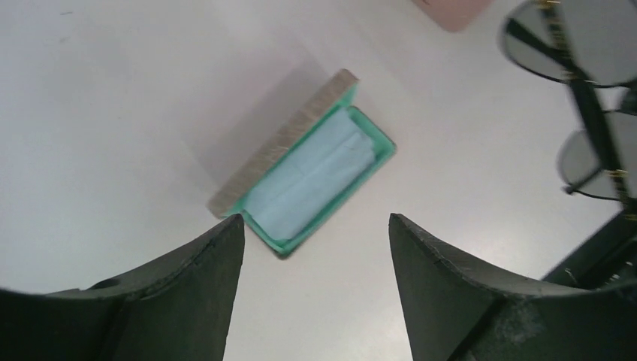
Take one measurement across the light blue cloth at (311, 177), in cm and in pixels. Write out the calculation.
Actual span ≈ 14.2 cm
Edge pixels: (260, 225), (361, 131)
Span in pixels = √((361 - 260)² + (225 - 131)²) = 138 px
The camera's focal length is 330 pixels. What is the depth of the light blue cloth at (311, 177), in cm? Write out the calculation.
Distance = focal length × actual span / span in pixels = 330 × 14.2 / 138 = 34.0 cm
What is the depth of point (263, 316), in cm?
32.4
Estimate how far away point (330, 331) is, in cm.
32.1
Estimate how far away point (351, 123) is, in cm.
33.7
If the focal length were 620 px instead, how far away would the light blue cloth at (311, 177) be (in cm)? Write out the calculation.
Distance = focal length × actual span / span in pixels = 620 × 14.2 / 138 = 63.8 cm
